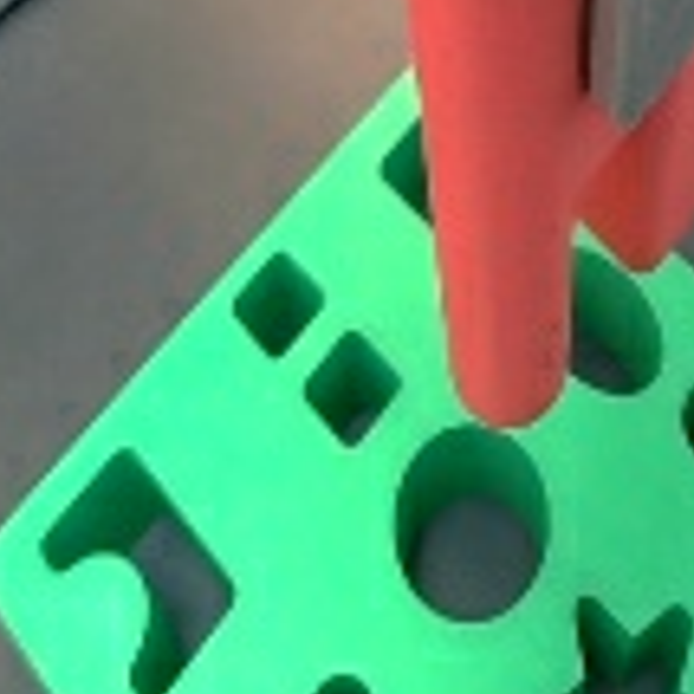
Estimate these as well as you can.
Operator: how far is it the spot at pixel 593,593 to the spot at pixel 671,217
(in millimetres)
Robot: 172mm
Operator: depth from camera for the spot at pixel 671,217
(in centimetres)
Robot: 18.1cm
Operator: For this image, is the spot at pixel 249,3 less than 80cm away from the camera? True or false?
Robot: true
